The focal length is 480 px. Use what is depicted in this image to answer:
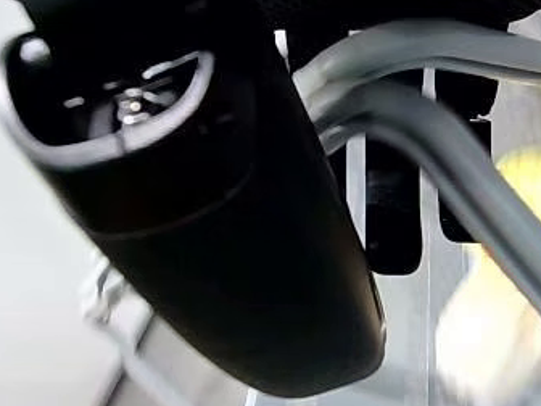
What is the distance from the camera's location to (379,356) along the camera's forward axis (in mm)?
88

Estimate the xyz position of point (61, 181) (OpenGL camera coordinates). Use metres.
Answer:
(-0.022, 0.002, -0.056)

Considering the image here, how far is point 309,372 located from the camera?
0.266ft

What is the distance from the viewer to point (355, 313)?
7.6cm

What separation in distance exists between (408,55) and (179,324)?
6.0 centimetres

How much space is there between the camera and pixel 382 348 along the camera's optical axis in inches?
3.45

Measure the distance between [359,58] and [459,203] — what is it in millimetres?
37

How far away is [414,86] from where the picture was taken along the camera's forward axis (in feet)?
0.32

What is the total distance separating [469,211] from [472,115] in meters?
0.02

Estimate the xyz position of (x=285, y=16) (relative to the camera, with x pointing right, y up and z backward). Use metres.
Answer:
(0.002, 0.030, -0.077)

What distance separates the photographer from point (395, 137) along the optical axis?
0.314ft

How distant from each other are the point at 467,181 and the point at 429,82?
23mm

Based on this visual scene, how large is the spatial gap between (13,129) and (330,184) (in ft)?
0.12

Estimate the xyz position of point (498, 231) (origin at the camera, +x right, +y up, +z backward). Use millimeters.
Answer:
(48, -6, -97)

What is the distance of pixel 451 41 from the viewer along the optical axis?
84 mm

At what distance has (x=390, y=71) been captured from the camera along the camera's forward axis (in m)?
0.09

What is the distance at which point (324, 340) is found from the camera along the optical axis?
7.6 centimetres

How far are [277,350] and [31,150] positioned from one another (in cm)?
4.2
